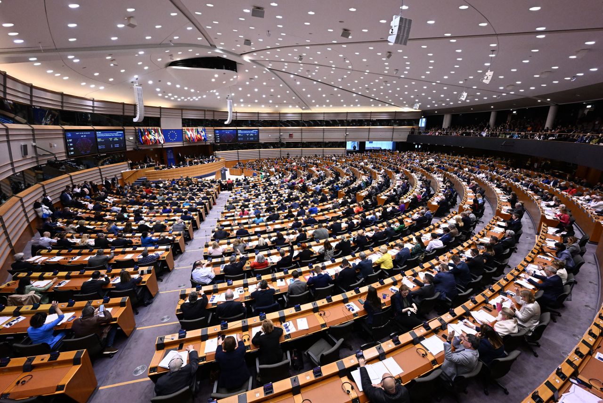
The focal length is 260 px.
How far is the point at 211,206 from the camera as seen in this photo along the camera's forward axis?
59.3 feet

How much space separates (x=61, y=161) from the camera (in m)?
17.2

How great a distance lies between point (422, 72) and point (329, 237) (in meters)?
12.2

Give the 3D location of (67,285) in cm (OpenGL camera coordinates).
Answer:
(-646, -231, -719)

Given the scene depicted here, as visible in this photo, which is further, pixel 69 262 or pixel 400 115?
pixel 400 115

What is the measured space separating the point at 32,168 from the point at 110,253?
9.96 metres

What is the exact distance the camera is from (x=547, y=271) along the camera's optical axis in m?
6.10

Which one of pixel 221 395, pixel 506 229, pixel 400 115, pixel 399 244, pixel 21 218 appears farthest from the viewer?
pixel 400 115

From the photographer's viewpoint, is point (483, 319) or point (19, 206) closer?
point (483, 319)

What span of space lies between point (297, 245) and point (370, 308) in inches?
188

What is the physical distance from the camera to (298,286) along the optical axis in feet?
20.2

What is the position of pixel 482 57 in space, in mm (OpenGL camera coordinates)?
(8265, 6584, -11922)

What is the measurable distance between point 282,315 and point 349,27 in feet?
34.2

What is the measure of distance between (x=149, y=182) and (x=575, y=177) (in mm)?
34760

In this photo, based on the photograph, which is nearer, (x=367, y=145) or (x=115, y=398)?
(x=115, y=398)

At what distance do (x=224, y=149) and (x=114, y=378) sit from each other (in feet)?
117

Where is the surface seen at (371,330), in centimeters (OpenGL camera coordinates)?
(144, -263, -532)

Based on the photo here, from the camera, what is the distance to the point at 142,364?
5.56 meters

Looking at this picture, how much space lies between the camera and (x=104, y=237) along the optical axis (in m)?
10.1

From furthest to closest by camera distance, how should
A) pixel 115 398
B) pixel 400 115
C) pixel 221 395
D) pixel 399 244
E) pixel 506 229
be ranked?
1. pixel 400 115
2. pixel 506 229
3. pixel 399 244
4. pixel 115 398
5. pixel 221 395

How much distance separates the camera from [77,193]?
16.5 metres

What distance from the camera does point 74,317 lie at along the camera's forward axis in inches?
229

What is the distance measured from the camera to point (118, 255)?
9.02m
